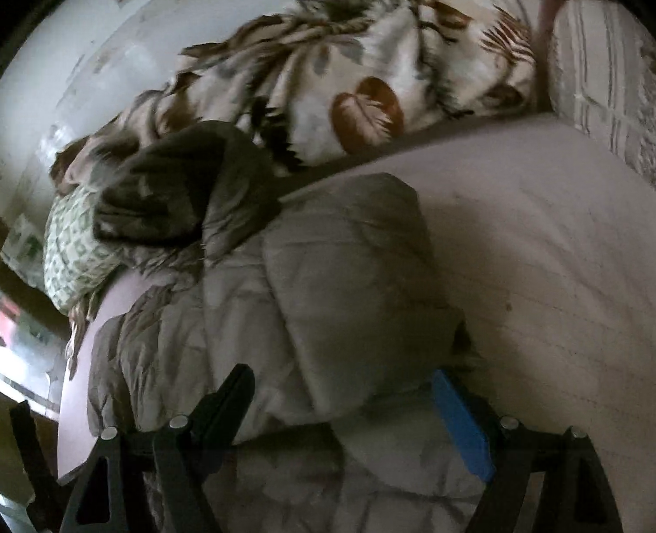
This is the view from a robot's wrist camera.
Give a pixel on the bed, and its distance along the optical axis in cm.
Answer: x=554, y=268, 18.3 centimeters
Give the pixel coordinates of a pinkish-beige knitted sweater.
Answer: Not visible
